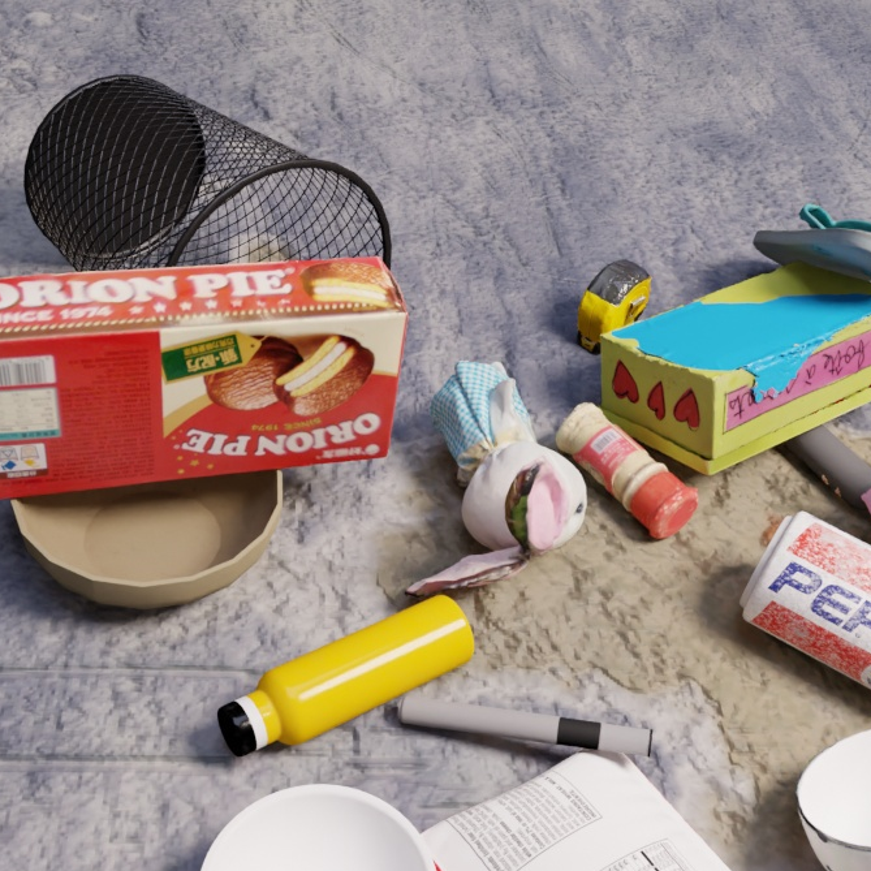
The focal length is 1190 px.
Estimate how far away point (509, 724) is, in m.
0.65
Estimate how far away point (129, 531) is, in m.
0.69
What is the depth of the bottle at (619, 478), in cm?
82.3
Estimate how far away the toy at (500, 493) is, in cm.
78.1
